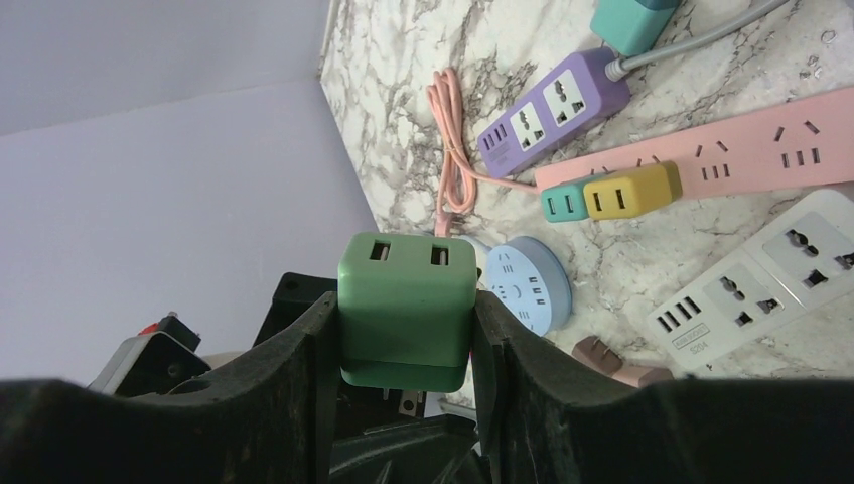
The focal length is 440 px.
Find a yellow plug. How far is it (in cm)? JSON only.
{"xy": [632, 192], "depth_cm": 25.9}
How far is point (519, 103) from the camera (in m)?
0.378
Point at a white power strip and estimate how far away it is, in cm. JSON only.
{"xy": [787, 272], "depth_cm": 23.9}
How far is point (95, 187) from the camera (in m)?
0.753
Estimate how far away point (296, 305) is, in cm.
24.0
